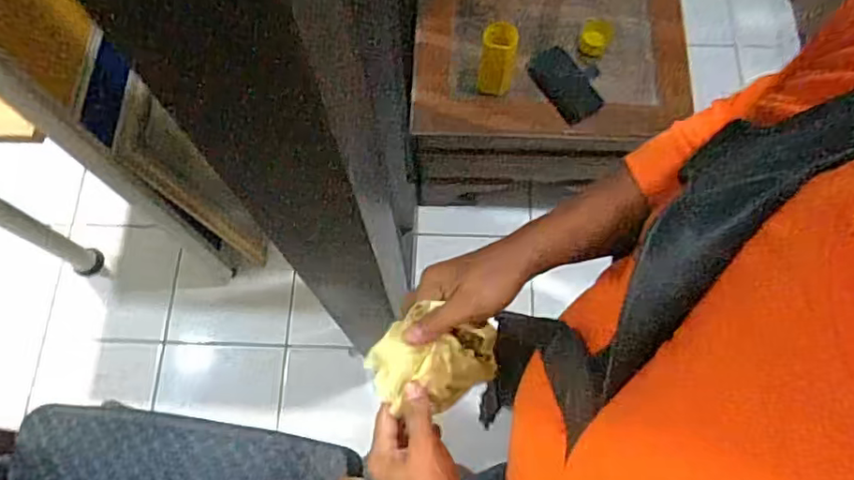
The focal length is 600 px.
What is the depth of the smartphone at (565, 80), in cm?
126.0
